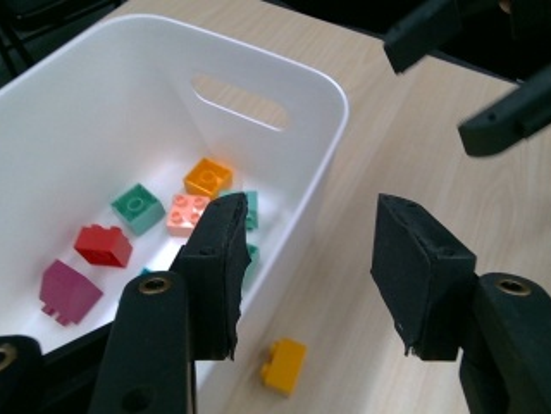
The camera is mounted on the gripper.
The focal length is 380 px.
Operator: To bring the red brick at pixel 104,244 horizontally closer to the yellow brick at pixel 284,364, is moving it rightward in the image the wrong way?
Robot: No
Operator: A speaker who always confuses left and right asks for 'the left one' of the yellow brick at pixel 284,364 and the red brick at pixel 104,244 in this picture. Which do they actually want, the red brick at pixel 104,244 or the yellow brick at pixel 284,364?
Robot: The yellow brick
